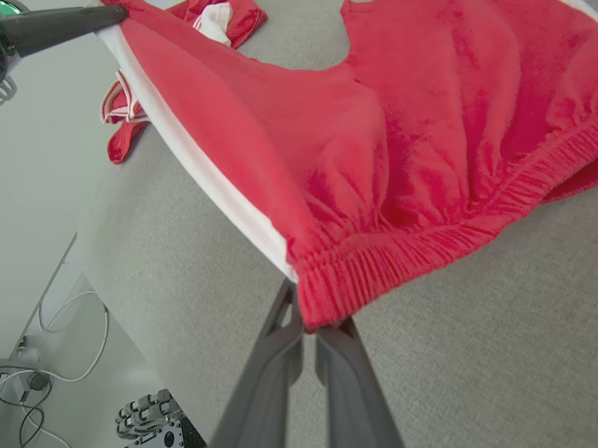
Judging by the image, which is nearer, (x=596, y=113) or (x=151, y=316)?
(x=596, y=113)

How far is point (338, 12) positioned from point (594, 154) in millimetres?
276

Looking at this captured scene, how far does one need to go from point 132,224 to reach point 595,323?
16.27 inches

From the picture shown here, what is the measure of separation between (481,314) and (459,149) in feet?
0.292

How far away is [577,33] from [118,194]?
0.469 m

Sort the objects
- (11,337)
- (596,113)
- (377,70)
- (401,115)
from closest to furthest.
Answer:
(596,113) → (401,115) → (377,70) → (11,337)

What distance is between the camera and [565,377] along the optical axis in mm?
153

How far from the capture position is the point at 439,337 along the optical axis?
0.612 feet

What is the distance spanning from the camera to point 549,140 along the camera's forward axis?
157 mm

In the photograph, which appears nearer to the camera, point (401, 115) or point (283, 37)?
point (401, 115)

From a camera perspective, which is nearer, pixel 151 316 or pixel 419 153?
pixel 419 153

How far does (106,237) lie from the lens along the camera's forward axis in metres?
0.424

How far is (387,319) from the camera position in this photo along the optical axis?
20.6 centimetres

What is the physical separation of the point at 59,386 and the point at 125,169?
32.65 inches

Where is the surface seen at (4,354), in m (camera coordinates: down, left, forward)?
(0.375, 0.849, 0.968)

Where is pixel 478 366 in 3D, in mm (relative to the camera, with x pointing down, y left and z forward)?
(75, -94, 173)

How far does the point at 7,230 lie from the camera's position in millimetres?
813

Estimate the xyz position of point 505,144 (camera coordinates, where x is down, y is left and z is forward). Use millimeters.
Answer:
(-41, -106, 171)

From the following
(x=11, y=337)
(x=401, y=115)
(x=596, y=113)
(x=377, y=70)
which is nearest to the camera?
(x=596, y=113)

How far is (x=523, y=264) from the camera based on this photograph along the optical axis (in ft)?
0.579

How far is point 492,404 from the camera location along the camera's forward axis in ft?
0.541

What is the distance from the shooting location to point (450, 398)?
0.176m
